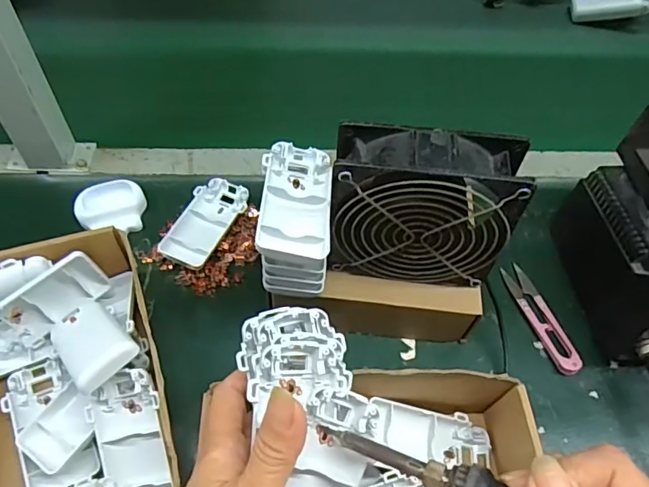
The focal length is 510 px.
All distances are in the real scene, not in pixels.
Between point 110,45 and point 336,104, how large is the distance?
1.230 feet

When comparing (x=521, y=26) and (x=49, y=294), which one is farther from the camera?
(x=521, y=26)

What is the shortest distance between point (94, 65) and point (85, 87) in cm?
3.5

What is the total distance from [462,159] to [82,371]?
272 millimetres

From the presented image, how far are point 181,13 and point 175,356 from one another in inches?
23.17

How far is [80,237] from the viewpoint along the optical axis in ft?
1.256

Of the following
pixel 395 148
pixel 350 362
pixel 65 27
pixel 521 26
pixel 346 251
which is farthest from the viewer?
pixel 521 26

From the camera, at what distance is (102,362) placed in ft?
1.045

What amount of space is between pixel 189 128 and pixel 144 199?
1.324 feet

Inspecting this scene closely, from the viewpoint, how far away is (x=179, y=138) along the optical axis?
84.0cm

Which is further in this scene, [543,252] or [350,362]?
[543,252]

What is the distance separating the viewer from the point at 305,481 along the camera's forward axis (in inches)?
10.37

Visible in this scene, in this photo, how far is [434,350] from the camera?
421 mm

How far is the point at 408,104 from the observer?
884 millimetres

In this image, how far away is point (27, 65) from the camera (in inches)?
16.14

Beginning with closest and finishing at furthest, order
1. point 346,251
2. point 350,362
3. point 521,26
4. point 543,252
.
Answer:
point 346,251, point 350,362, point 543,252, point 521,26

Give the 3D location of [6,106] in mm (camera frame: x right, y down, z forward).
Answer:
(-273, -117, 424)

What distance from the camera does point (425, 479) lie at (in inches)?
9.22

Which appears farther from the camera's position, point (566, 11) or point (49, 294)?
point (566, 11)

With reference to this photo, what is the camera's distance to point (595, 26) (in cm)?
73.4

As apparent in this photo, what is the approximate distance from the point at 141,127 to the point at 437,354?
60.8 centimetres

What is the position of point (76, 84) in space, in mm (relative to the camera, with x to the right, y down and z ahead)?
(-358, -229, 717)

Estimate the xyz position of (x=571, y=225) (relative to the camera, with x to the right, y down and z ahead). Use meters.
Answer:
(0.221, -0.016, 0.463)
